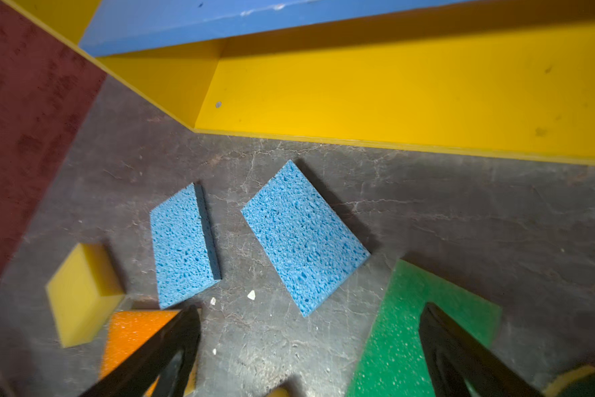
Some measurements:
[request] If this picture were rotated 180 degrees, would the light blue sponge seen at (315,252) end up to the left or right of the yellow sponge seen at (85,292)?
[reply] left
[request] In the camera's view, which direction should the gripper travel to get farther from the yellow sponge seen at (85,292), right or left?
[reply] right
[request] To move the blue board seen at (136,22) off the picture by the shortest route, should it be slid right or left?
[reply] left
